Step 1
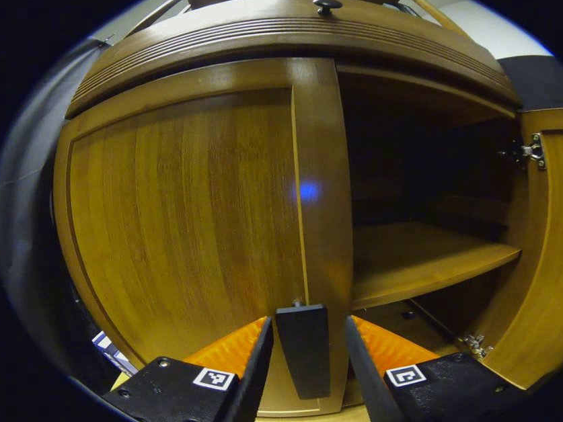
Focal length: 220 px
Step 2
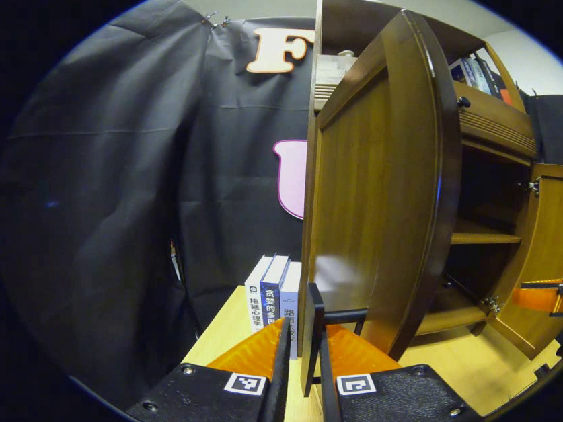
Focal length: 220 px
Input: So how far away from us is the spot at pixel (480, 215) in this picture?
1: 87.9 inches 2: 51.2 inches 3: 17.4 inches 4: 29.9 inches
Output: 3
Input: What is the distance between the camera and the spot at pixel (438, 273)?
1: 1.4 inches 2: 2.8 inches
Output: 2
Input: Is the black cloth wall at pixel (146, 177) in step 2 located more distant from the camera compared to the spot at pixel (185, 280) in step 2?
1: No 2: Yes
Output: 1
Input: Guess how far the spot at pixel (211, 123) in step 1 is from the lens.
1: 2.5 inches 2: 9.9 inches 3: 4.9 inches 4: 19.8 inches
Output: 3
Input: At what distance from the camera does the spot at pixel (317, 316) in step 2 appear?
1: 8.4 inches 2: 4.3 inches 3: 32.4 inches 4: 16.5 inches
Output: 2
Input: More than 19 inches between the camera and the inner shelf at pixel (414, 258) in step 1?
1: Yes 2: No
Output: 2
